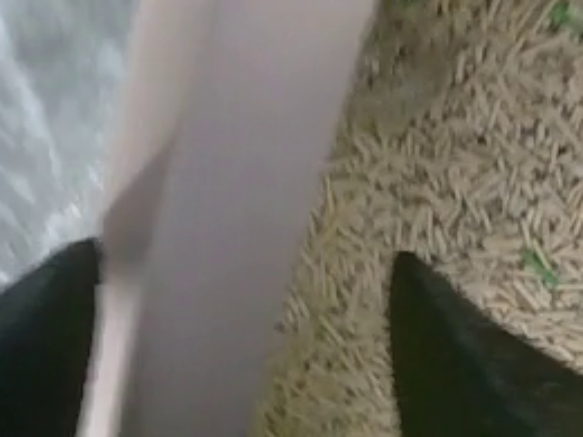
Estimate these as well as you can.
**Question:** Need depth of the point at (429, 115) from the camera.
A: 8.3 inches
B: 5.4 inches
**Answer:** A

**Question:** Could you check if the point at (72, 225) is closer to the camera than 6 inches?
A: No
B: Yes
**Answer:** A

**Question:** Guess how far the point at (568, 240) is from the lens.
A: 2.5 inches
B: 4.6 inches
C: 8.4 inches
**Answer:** C

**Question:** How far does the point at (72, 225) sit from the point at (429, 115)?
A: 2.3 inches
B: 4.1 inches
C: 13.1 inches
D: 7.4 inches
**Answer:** B

